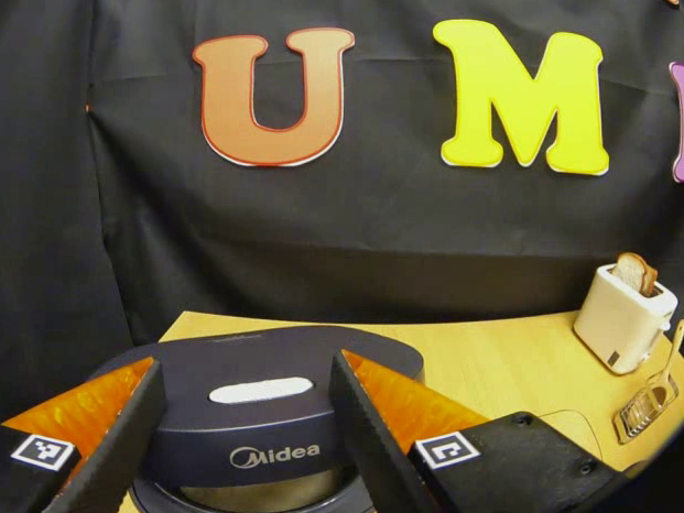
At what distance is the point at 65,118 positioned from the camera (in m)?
0.51

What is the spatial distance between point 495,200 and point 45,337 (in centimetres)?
97.7

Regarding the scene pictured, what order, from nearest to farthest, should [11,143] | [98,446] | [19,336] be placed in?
[98,446] < [11,143] < [19,336]

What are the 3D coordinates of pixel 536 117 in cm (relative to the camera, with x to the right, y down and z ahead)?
(34.3, -23.9, 47.5)

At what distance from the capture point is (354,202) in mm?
594

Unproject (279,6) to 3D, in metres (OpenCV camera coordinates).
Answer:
(-0.085, -0.535, 0.494)

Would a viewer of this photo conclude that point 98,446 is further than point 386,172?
No

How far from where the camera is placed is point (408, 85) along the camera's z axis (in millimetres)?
514

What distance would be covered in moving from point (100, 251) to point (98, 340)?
26.5cm

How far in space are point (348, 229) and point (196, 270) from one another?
349 millimetres

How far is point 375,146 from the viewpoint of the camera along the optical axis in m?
0.56

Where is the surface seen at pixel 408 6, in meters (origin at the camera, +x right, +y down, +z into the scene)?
(0.150, -0.468, 0.446)

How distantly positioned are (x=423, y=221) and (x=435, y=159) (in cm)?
12.2

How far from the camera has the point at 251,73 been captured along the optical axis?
546mm

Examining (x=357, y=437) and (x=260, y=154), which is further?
(x=260, y=154)

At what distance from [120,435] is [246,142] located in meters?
0.59

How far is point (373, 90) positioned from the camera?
530mm

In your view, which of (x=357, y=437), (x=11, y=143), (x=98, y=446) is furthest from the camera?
(x=11, y=143)

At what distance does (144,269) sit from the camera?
70.9 centimetres

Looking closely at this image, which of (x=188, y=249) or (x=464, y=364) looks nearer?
(x=464, y=364)

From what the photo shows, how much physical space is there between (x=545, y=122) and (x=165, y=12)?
795mm

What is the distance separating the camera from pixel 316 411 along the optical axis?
0.14 m

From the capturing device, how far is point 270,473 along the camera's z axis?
0.12m
